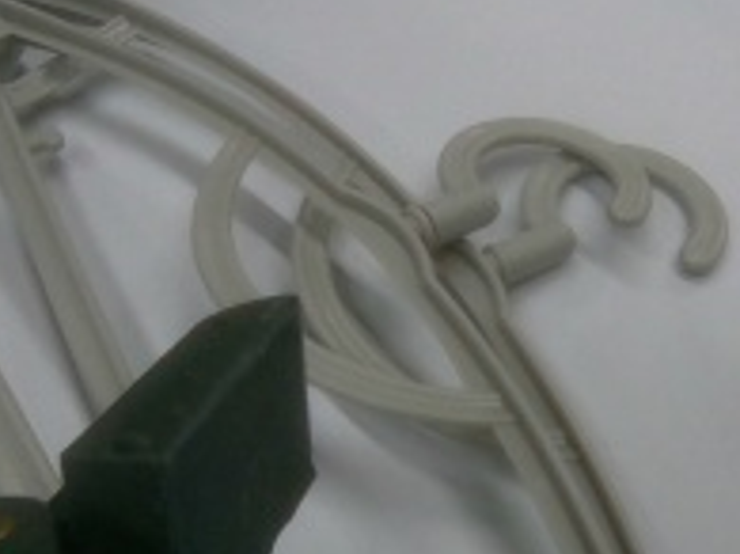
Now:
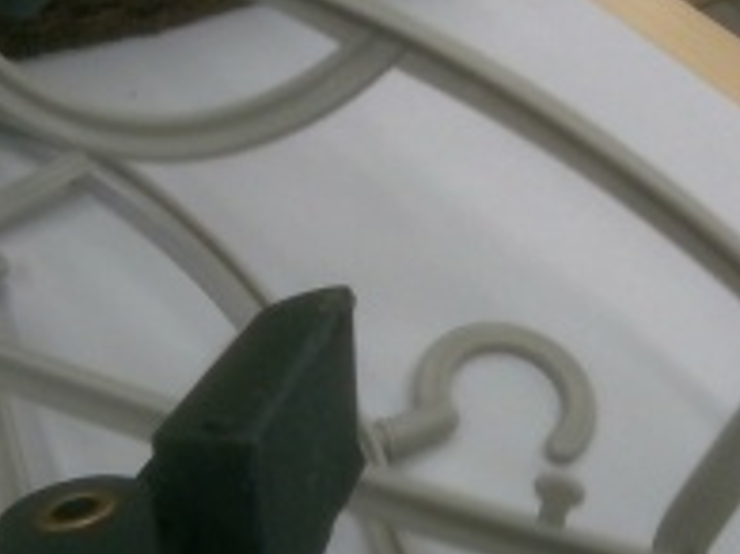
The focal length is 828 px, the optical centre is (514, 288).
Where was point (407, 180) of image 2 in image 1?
[476, 18]
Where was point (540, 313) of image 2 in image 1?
[645, 131]
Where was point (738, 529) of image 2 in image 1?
out of view
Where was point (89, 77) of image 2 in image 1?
out of view
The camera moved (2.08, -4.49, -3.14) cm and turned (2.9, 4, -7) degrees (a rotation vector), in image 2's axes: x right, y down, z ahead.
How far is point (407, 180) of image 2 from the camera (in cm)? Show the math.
Same point in image 1: (476, 18)
Lens distortion: small
With the camera's turn undone = (476, 18) rotated by (-2.9, -4, 7) degrees = (449, 56)
Shift in y = 56 - 180 = -124 px
Pixels from centre = 56 - 288 = -232 px
Depth = (focal length × move down - pixels from centre × move ahead) / shift = (828 × (-4.49) - (-232) × (-3.14)) / (-124) = (-3717.72 - 728.48) / (-124) = -4446.2 / (-124) = 35.9 cm
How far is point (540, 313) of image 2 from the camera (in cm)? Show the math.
Same point in image 1: (645, 131)
Lens distortion: small
With the camera's turn undone = (645, 131) rotated by (-2.9, -4, 7) degrees = (601, 188)
Shift in y = 188 - 313 = -125 px
Pixels from centre = 188 - 288 = -100 px
Depth = (focal length × move down - pixels from centre × move ahead) / shift = (828 × (-4.49) - (-100) × (-3.14)) / (-125) = (-3717.72 - 314) / (-125) = -4031.72 / (-125) = 32.3 cm
